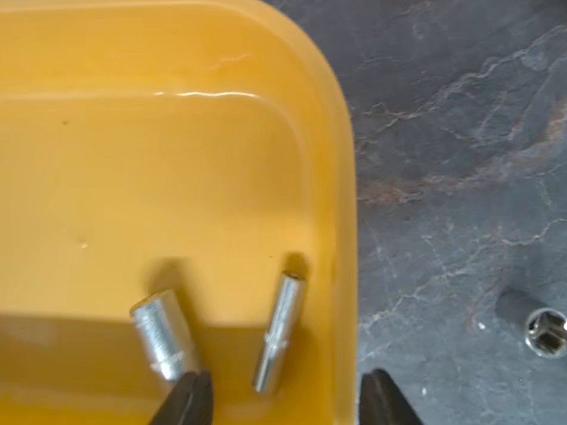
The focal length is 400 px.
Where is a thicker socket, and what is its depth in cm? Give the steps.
Location: (164, 343)
Endpoints: (144, 348), (188, 329)
Size in pixels = √((188 - 144)² + (348 - 329)²) = 48 px
Real size ≈ 1.9 cm
Depth = focal length · real size / size in pixels = 400 · 1.9 / 48 = 15.8 cm
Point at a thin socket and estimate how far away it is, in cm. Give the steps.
Location: (279, 334)
Endpoints: (263, 395), (296, 275)
Size in pixels = √((296 - 263)² + (395 - 275)²) = 124 px
Real size ≈ 4.9 cm
Depth = focal length · real size / size in pixels = 400 · 4.9 / 124 = 15.8 cm
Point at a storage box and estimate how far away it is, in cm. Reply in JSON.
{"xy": [33, 179], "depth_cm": 19.1}
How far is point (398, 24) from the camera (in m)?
0.180
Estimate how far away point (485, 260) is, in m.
0.170
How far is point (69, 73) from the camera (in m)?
0.178
